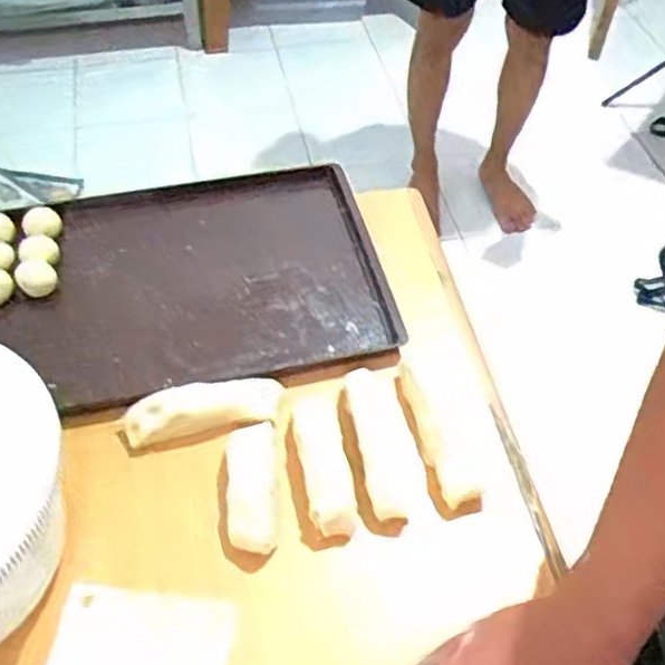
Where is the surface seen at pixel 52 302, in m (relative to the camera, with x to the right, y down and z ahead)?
(-0.251, -0.027, 0.669)

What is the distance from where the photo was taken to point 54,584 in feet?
1.680

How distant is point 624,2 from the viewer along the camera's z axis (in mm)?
2491

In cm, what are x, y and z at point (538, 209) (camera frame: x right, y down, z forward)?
(49.9, -29.9, 181.1)

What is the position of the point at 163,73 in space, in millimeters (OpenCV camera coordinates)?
(-516, -792, 2259)

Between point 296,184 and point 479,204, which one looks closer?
point 296,184

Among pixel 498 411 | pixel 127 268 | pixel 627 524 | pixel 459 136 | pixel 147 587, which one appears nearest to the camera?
pixel 627 524

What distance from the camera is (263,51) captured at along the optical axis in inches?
89.15

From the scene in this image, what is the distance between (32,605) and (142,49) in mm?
1966

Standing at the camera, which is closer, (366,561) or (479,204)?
(366,561)

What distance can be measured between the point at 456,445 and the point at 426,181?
4.576ft

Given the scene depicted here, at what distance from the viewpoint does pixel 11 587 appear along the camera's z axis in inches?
19.25

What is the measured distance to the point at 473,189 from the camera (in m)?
1.989

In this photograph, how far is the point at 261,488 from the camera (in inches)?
21.63

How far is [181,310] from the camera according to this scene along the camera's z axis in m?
0.664

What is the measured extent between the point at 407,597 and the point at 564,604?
0.116 meters

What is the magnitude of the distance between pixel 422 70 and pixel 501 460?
1.269 meters

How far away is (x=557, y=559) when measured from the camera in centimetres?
54.6

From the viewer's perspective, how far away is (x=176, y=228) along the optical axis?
729 millimetres

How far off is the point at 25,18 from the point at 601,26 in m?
1.683

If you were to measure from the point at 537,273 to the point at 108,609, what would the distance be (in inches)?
60.11

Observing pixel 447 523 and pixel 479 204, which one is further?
pixel 479 204

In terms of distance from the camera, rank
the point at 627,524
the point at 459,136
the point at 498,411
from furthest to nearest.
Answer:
the point at 459,136, the point at 498,411, the point at 627,524
